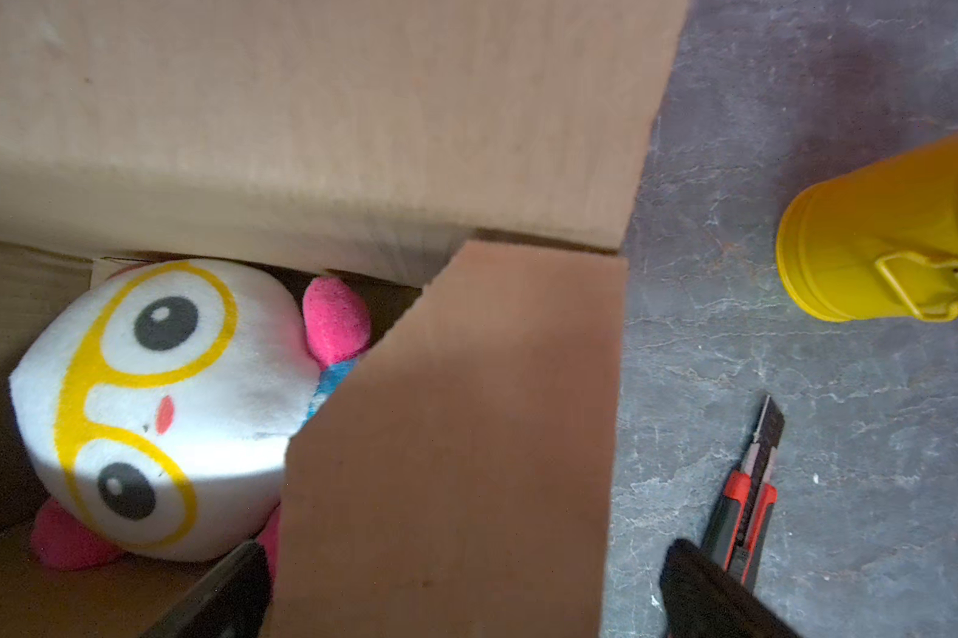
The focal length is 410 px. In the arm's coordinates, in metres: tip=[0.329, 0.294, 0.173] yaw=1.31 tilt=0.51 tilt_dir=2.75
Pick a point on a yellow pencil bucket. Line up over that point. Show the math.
Yellow pencil bucket: at (902, 239)
Where the gripper would land: (436, 432)
Error right in the picture ≈ 0.237 m
Error up in the picture ≈ 0.100 m
Picture right, in the arm's axes = (cos(yaw), sin(yaw)) = (cos(1.31), sin(1.31)) = (0.258, 0.966)
Picture up, in the arm's axes = (-sin(yaw), cos(yaw)) = (-0.966, 0.258)
Move = error right × picture right + error up × picture up = 0.237 × (0.258, 0.966) + 0.100 × (-0.966, 0.258) = (-0.035, 0.255) m
New position = tip + move = (0.329, 0.294) + (-0.035, 0.255) = (0.294, 0.549) m
Distance to move = √((-0.035)² + 0.255²) = 0.257 m
Lined up before moving (within 0.02 m)? 0.257 ≥ 0.02, so no
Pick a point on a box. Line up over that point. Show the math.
Box: at (189, 112)
Where the gripper would land: (436, 432)
Error right in the picture ≈ -0.041 m
Error up in the picture ≈ 0.078 m
Picture right, in the arm's axes = (cos(yaw), sin(yaw)) = (cos(1.31), sin(1.31)) = (0.258, 0.966)
Picture up, in the arm's axes = (-sin(yaw), cos(yaw)) = (-0.966, 0.258)
Move = error right × picture right + error up × picture up = -0.041 × (0.258, 0.966) + 0.078 × (-0.966, 0.258) = (-0.086, -0.019) m
New position = tip + move = (0.329, 0.294) + (-0.086, -0.019) = (0.243, 0.275) m
Distance to move = √((-0.086)² + (-0.019)²) = 0.088 m
Lined up before moving (within 0.02 m)? 0.088 ≥ 0.02, so no
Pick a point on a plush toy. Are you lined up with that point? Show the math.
Plush toy: at (169, 385)
Where the gripper would land: (436, 432)
Error right in the picture ≈ -0.097 m
Error up in the picture ≈ 0.035 m
Picture right, in the arm's axes = (cos(yaw), sin(yaw)) = (cos(1.31), sin(1.31)) = (0.258, 0.966)
Picture up, in the arm's axes = (-sin(yaw), cos(yaw)) = (-0.966, 0.258)
Move = error right × picture right + error up × picture up = -0.097 × (0.258, 0.966) + 0.035 × (-0.966, 0.258) = (-0.059, -0.085) m
New position = tip + move = (0.329, 0.294) + (-0.059, -0.085) = (0.270, 0.209) m
Distance to move = √((-0.059)² + (-0.085)²) = 0.103 m
Lined up (within 0.02 m)? 0.103 ≥ 0.02, so no
